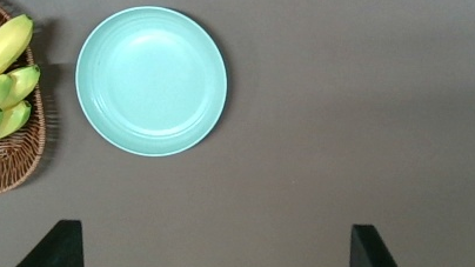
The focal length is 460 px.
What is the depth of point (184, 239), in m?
0.660
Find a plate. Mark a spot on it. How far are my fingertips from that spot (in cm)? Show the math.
Where the fingertips would meet: pixel (217, 250), depth: about 16.4 cm
Plate: pixel (149, 69), depth: about 61.1 cm
Forward = object depth - fingertip depth = 61.1 - 16.4 = 44.7 cm
Right of the fingertips: about -11.8 cm
Down from the fingertips: about -7.3 cm
Distance = sqrt(forward^2 + right^2 + down^2) = sqrt(44.7^2 + (-11.8)^2 + (-7.3)^2) = 46.8 cm
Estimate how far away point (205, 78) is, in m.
0.608
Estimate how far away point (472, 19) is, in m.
0.586
